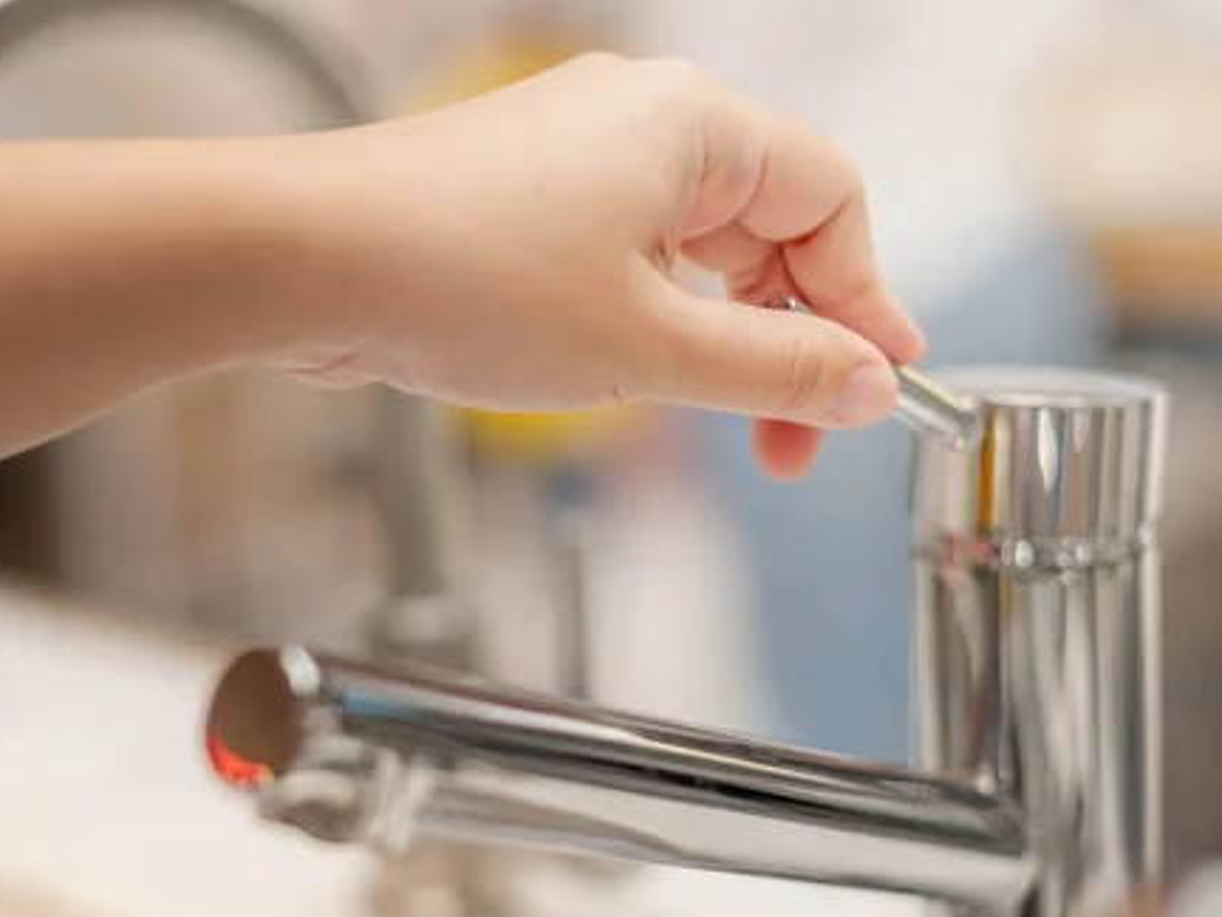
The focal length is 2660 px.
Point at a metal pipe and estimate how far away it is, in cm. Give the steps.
Position in the image: (601, 785)
Endpoints: (210, 717), (1031, 858)
Size in pixels = √((1031 - 210)² + (858 - 717)²) = 833 px
Real size ≈ 17.0 cm
Distance = focal length · real size / size in pixels = 2660 · 17.0 / 833 = 54.3 cm
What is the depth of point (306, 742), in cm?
52.0
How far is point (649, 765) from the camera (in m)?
0.54
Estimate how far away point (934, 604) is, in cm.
59.7
